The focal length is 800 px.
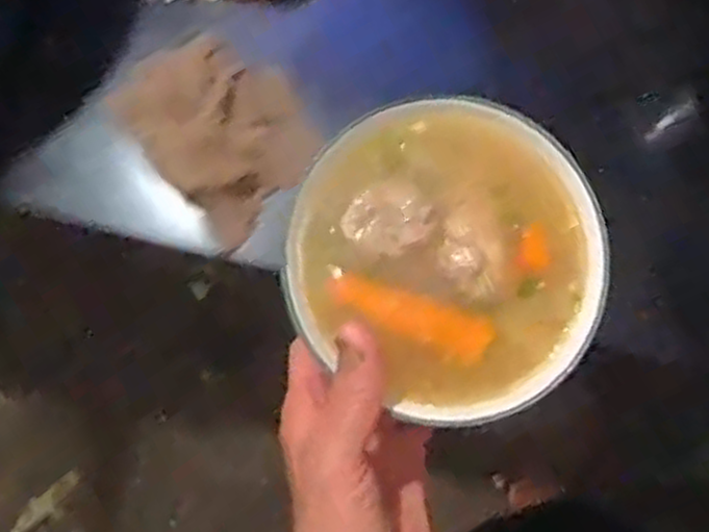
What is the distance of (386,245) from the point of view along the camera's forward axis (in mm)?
367

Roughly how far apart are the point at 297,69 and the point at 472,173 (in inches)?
17.53

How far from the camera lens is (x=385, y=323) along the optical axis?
0.373 meters

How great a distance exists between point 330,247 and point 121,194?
1.299 ft

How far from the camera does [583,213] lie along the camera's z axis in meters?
0.354

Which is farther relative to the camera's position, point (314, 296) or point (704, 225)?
point (704, 225)

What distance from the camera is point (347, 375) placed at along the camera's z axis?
32.7 cm

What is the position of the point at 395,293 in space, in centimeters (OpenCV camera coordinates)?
(1.9, 1.2, 36.8)

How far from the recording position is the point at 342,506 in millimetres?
342

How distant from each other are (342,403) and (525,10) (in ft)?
1.724

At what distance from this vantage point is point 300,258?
365 mm

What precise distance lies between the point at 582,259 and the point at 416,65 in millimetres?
466

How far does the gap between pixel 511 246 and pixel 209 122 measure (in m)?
0.344

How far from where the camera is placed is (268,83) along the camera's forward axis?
69.1cm

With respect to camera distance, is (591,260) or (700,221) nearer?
(591,260)

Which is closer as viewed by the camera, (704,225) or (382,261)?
(382,261)

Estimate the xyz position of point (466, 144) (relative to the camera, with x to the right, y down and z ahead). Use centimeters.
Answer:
(5.3, -5.7, 36.8)

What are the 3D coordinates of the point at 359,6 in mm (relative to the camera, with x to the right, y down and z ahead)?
(6, -250, 751)

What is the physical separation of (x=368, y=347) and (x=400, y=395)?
66 millimetres

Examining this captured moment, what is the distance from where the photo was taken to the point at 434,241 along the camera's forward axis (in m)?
0.366

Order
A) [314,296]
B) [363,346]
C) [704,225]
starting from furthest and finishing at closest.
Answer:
1. [704,225]
2. [314,296]
3. [363,346]

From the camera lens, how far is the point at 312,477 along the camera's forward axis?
353mm

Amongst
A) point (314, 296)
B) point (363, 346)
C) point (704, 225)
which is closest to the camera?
point (363, 346)
